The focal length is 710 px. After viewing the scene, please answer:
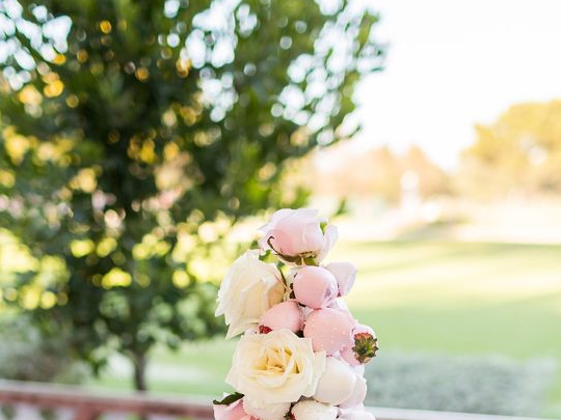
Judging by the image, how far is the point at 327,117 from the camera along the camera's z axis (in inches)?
80.5

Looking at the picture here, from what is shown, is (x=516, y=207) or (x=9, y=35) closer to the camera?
(x=9, y=35)

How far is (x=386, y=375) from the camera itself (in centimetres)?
262

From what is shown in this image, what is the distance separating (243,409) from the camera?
71 centimetres

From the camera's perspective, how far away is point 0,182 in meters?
1.96

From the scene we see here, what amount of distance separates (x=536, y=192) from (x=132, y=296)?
1.90m

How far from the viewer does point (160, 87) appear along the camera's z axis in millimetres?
1982

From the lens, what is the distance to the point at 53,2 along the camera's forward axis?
1.87m

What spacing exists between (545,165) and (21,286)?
7.01ft

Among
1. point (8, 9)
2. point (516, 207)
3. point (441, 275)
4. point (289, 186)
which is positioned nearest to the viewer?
point (8, 9)

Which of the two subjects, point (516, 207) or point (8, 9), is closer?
point (8, 9)

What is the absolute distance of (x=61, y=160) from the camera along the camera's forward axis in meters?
2.02

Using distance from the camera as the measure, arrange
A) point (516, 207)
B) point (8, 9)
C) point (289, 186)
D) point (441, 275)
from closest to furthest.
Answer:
point (8, 9), point (289, 186), point (516, 207), point (441, 275)

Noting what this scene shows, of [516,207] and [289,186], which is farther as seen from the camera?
[516,207]

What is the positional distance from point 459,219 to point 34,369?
2009 mm

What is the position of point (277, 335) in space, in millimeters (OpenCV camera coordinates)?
(-2, 118, 670)

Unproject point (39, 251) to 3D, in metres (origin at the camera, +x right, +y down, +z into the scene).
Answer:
(-0.68, 0.12, 1.99)

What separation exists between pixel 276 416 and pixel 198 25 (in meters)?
1.51

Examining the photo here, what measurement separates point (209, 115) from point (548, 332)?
2367 millimetres

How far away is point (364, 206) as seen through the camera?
348 centimetres

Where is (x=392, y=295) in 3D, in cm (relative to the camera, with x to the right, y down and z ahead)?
(62, 47, 398)

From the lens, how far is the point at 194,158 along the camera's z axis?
2.11m

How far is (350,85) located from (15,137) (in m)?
1.01
